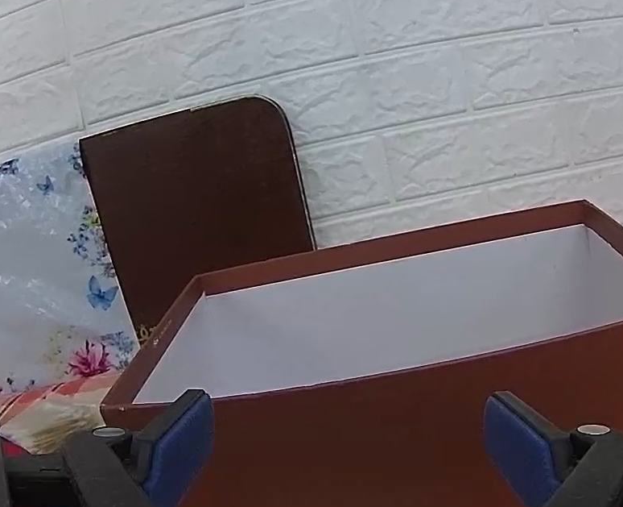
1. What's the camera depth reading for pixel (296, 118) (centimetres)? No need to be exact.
58
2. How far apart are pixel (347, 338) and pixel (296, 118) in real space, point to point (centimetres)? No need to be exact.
25
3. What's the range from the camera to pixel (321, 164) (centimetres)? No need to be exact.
59
